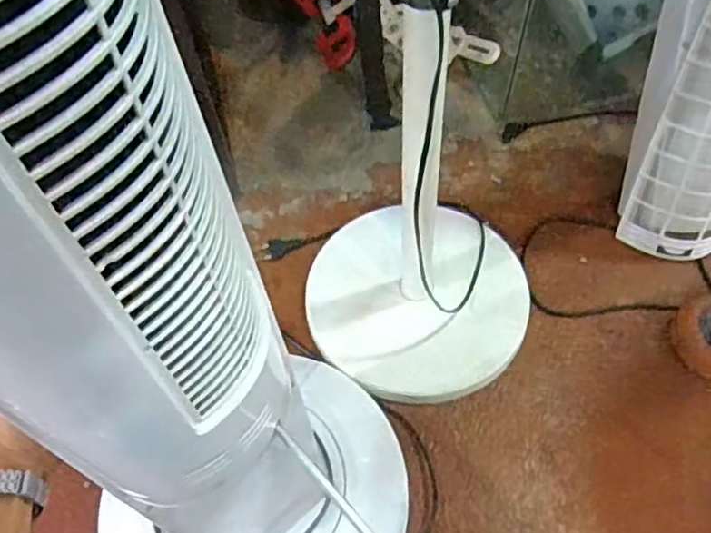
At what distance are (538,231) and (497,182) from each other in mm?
103

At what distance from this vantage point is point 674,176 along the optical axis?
81.9cm

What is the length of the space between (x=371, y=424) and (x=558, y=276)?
33.5cm

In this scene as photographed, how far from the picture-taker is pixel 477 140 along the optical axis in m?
1.024

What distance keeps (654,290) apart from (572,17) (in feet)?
1.446

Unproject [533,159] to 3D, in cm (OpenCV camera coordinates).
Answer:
(27.7, -16.7, 101.0)

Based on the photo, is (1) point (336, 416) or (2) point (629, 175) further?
(2) point (629, 175)

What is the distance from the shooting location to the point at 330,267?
884 millimetres

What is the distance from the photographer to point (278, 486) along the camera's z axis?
638 mm

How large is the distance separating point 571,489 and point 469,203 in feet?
1.387

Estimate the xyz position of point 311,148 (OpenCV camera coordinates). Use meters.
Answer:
(-0.072, -0.191, 1.040)

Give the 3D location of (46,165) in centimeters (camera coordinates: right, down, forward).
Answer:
(-9.3, -3.0, 19.2)

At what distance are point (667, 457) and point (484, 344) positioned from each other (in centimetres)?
24.1

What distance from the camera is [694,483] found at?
739 millimetres

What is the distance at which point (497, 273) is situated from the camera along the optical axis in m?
0.870

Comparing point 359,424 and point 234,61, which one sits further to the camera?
point 234,61

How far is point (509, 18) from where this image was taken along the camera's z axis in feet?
3.420

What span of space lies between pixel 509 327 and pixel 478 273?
0.275 feet

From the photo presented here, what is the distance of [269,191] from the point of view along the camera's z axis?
0.993m

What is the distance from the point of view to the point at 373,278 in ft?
2.882

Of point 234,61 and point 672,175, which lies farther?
point 234,61

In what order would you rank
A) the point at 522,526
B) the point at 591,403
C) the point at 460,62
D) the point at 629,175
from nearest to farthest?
the point at 522,526 < the point at 591,403 < the point at 629,175 < the point at 460,62

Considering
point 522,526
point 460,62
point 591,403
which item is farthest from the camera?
point 460,62
